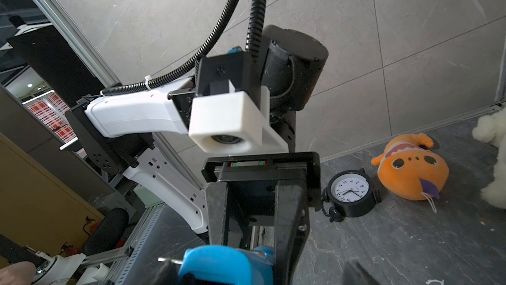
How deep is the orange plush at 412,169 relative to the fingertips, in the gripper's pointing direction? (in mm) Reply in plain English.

Along the tool axis, the orange plush at 412,169 sits beyond the tool tip by 284 mm.

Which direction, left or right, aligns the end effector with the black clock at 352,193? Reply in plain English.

Horizontally, the black clock at 352,193 is offset from the gripper to the right.

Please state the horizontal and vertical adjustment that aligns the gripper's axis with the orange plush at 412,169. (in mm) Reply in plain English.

The alignment correction needed for the orange plush at 412,169 in gripper coordinates is 284 mm to the right and 123 mm down.

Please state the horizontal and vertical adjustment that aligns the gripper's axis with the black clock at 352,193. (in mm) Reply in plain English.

To line the gripper up with the black clock at 352,193 in its own frame, it should move 204 mm to the right and 214 mm down.

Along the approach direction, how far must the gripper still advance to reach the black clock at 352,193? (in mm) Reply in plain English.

Measured along the approach axis, the fingertips are short of the black clock at 352,193 by 334 mm.

